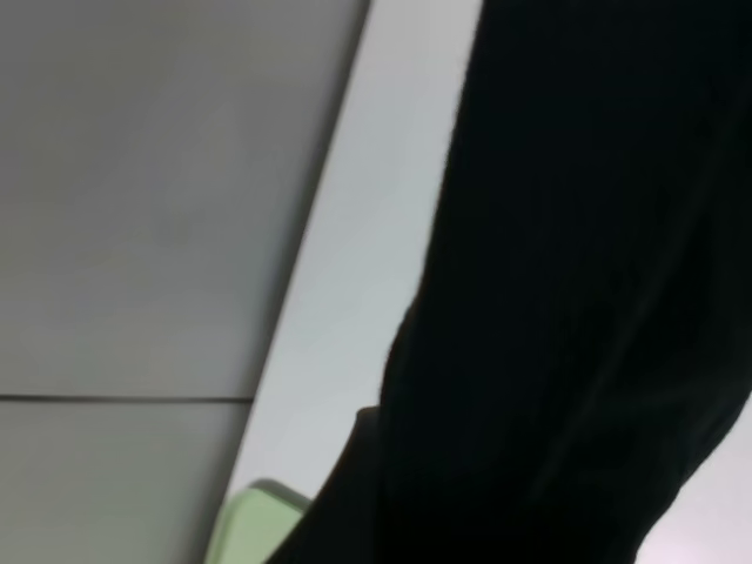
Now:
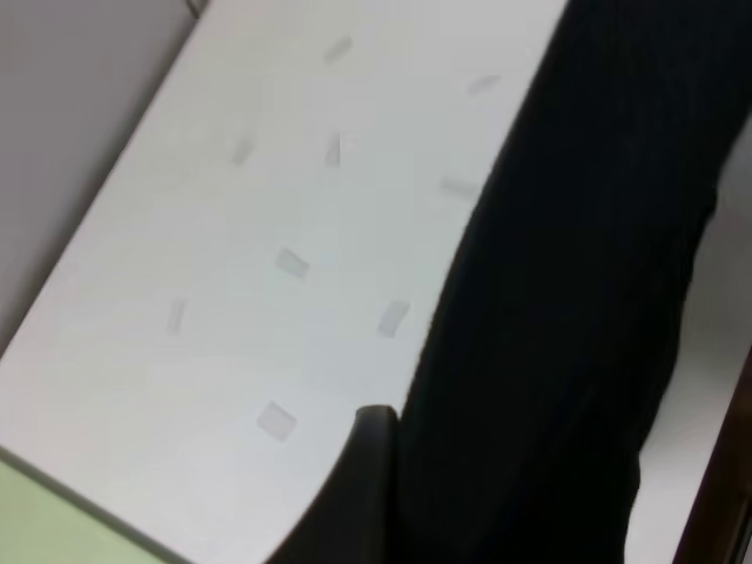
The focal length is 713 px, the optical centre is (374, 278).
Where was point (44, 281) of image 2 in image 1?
[276, 315]
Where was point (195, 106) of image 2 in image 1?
[400, 79]
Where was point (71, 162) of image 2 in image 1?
[276, 178]
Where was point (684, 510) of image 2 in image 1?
out of view
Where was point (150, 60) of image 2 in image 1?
[336, 35]
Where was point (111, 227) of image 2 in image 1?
[334, 245]
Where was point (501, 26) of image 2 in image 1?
out of view
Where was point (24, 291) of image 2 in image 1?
[259, 330]
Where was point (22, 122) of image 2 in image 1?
[220, 149]
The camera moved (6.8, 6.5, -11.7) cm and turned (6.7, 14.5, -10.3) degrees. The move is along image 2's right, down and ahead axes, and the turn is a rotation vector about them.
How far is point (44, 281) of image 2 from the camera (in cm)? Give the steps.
In image 1: (276, 315)
Lens distortion: small
With the camera's turn undone = (276, 315) rotated by (-6.7, -14.5, 10.3) degrees = (66, 368)
Parallax in y = 368 - 281 = 87 px
Pixels from centre = 368 - 278 = 90 px
Depth = (focal length × move down - pixels from centre × move ahead) / parallax = (713 × 6.5 - 90 × (-11.7)) / 87 = (4634.5 - (-1053)) / 87 = 5687.5 / 87 = 65.4 cm
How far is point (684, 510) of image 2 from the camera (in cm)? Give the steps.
In image 1: out of view, so can't triangulate
Depth by eye ≈ 46.2 cm
